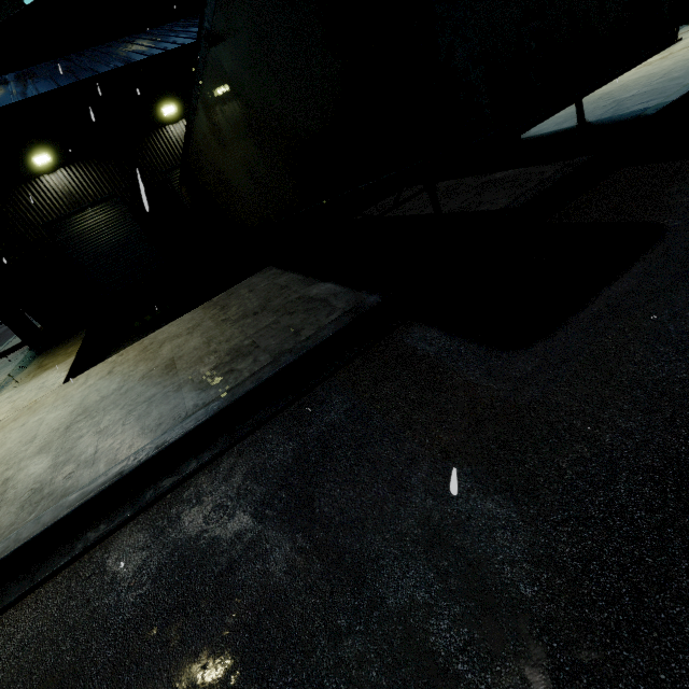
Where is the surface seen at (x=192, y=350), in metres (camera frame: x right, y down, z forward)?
(-2.74, 0.11, 6.20)

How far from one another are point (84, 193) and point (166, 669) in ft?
54.2

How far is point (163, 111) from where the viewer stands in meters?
13.9

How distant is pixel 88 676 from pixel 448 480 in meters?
2.85

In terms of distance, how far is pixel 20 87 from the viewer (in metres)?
9.17

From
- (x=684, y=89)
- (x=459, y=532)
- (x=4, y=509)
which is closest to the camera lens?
(x=459, y=532)

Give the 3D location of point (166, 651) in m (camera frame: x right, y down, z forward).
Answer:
(-1.20, 2.07, 2.32)

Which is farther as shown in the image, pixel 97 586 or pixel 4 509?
pixel 4 509

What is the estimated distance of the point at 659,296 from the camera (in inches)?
125

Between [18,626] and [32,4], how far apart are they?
1796 cm

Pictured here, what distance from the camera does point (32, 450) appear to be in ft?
17.5

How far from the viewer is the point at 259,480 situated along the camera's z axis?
129 inches

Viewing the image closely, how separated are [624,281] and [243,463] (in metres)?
4.34

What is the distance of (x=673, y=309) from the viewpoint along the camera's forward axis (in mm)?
2988

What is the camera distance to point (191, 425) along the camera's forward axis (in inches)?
158

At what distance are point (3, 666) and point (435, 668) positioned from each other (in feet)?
11.2

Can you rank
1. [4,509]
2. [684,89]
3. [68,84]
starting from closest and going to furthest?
[4,509]
[684,89]
[68,84]

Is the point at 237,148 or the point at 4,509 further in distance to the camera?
the point at 237,148

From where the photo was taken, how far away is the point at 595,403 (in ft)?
8.40

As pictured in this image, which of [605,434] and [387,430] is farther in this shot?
[387,430]

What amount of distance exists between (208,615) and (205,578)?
286mm

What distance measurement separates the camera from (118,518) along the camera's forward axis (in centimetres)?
352

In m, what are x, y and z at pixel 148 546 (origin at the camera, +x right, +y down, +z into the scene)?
(-1.80, 1.85, 3.15)
